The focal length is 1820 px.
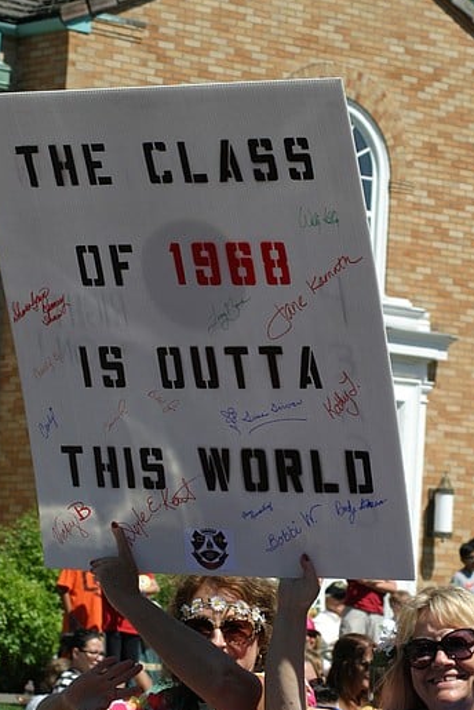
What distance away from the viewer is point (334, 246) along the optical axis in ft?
12.9

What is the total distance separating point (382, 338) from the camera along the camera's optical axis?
394 centimetres

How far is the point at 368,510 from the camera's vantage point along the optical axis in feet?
13.3

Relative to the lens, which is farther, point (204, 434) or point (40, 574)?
point (40, 574)

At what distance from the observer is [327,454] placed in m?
4.08

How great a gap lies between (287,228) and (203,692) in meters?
1.16

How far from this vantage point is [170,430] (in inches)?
169

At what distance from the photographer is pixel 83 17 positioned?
19025 mm

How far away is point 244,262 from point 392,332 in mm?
16677

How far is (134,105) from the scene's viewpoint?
13.5 feet

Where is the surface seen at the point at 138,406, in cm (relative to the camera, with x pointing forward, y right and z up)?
(435, -24, -12)

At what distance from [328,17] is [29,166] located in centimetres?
1691

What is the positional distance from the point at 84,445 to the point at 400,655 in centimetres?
92

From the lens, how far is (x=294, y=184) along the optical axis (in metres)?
3.93

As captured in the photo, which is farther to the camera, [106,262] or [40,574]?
[40,574]

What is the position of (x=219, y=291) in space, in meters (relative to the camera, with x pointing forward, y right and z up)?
(4.17, -0.04, 0.15)

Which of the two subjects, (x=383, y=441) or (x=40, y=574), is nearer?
(x=383, y=441)

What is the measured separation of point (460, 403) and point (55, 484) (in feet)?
56.5

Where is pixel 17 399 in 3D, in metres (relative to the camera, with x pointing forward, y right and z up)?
(18.95, -2.29, -0.46)

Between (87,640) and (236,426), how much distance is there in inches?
252

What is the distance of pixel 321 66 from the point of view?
68.0ft
